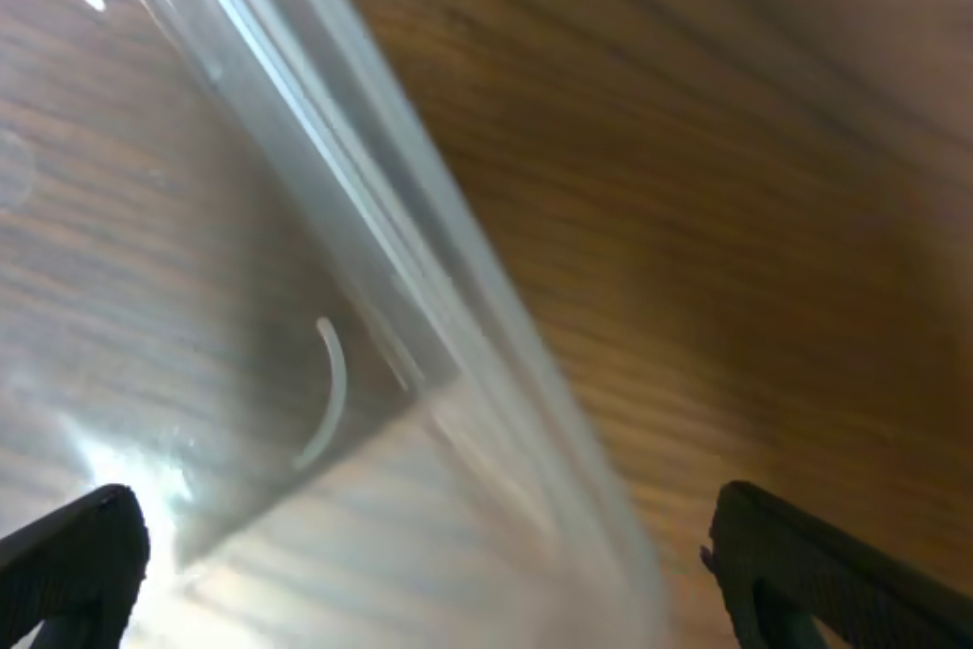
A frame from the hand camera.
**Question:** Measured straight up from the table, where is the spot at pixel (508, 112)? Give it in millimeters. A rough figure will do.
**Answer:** Its height is 0 mm.

